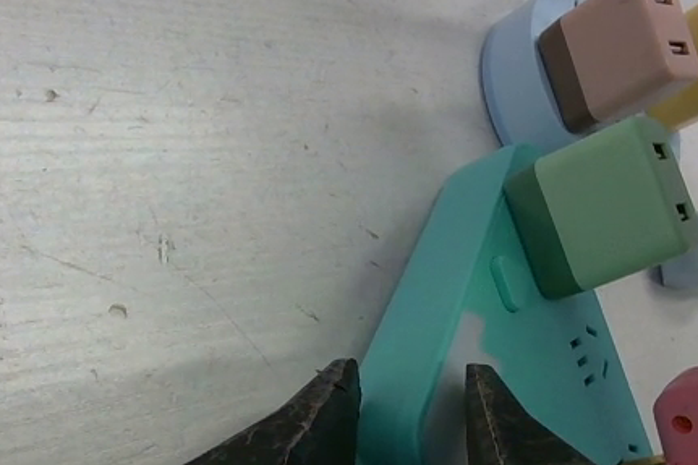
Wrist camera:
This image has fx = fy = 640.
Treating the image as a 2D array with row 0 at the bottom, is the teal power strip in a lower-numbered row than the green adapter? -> yes
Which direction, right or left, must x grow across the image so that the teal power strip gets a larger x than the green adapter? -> left
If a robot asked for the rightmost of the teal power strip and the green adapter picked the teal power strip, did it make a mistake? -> yes
